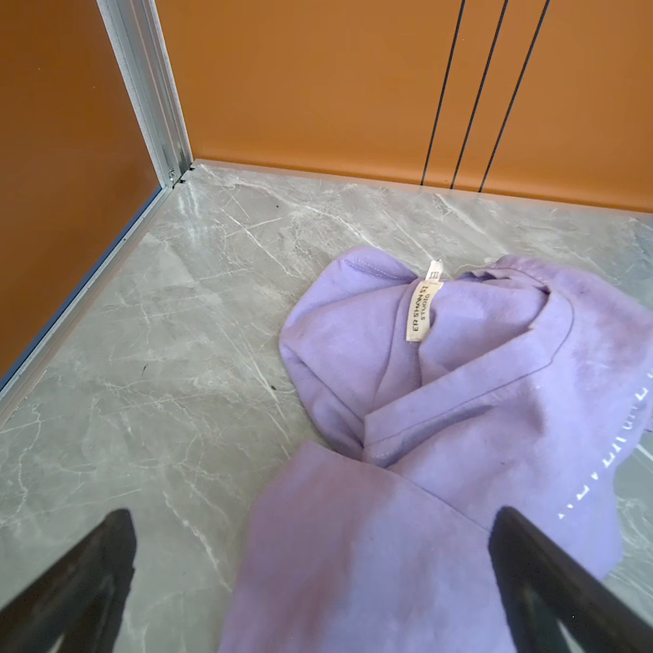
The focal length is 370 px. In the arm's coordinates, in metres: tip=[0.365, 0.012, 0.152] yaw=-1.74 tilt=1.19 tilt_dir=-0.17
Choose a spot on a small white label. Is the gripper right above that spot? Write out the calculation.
Small white label: pixel (417, 327)
Going straight down, the gripper lands at: (313, 601)
Error right in the picture: about 0.064 m
Error up in the picture: about 0.123 m
Picture right, in the arm's axes = (cos(yaw), sin(yaw)) = (cos(-1.74), sin(-1.74)) = (-0.168, -0.986)
Picture up, in the arm's axes = (-sin(yaw), cos(yaw)) = (0.986, -0.168)
Move = error right * picture right + error up * picture up = 0.064 * (-0.168, -0.986) + 0.123 * (0.986, -0.168) = (0.111, -0.084) m
New position = tip + move = (0.365, 0.012) + (0.111, -0.084) = (0.476, -0.072) m
Length of the move = sqrt(0.111^2 + (-0.084)^2) = 0.139 m
Lined up (within 0.02 m)? 0.139 >= 0.02, so no
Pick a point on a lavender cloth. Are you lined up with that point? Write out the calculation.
Lavender cloth: pixel (475, 420)
Going straight down, the gripper lands at: (313, 601)
Error right in the picture: about 0.078 m
Error up in the picture: about 0.057 m
Picture right, in the arm's axes = (cos(yaw), sin(yaw)) = (cos(-1.74), sin(-1.74)) = (-0.168, -0.986)
Picture up, in the arm's axes = (-sin(yaw), cos(yaw)) = (0.986, -0.168)
Move = error right * picture right + error up * picture up = 0.078 * (-0.168, -0.986) + 0.057 * (0.986, -0.168) = (0.043, -0.086) m
New position = tip + move = (0.365, 0.012) + (0.043, -0.086) = (0.408, -0.074) m
Length of the move = sqrt(0.043^2 + (-0.086)^2) = 0.096 m
Lined up (within 0.02 m)? 0.096 >= 0.02, so no
